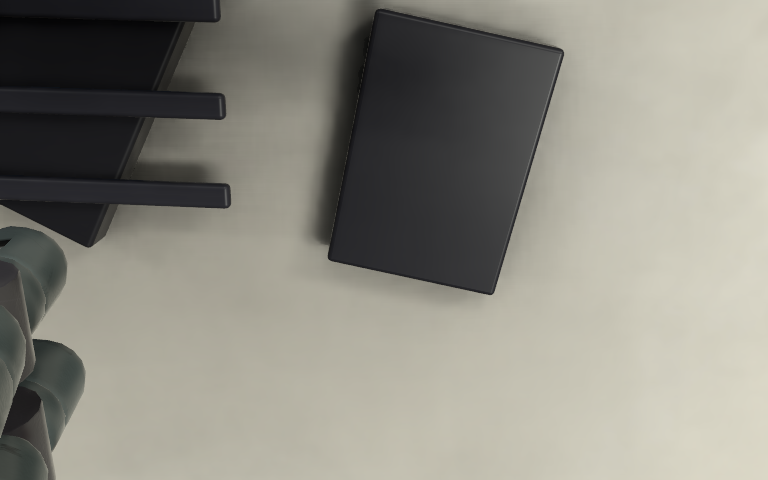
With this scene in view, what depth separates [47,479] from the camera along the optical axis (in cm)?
10.6

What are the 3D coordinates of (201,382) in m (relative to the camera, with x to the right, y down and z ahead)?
(-0.086, 0.067, 0.321)

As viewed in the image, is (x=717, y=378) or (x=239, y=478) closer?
(x=717, y=378)

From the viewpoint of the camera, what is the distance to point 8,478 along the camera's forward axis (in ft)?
0.317

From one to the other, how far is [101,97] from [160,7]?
41 mm

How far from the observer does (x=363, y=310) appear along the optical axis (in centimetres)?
30.4

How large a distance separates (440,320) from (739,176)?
0.444ft

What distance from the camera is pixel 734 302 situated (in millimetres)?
293

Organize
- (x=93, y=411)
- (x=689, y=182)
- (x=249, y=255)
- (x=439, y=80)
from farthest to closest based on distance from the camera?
(x=93, y=411) → (x=249, y=255) → (x=689, y=182) → (x=439, y=80)

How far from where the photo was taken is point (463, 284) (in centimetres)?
27.8

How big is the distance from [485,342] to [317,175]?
0.105 m

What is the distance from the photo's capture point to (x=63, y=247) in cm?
30.1

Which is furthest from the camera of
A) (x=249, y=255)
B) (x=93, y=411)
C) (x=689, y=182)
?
(x=93, y=411)

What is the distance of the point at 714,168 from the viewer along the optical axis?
273mm

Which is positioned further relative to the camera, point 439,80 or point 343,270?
point 343,270

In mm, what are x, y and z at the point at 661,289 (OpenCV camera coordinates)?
(118, 21, 293)

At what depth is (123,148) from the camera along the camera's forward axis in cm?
26.7

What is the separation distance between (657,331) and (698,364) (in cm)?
2.5

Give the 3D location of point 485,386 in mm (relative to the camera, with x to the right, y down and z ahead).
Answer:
(46, 67, 314)

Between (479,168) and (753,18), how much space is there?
0.375 feet

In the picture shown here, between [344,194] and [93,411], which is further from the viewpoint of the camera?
[93,411]

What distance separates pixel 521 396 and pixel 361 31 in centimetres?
17.6

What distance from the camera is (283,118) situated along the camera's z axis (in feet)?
0.906
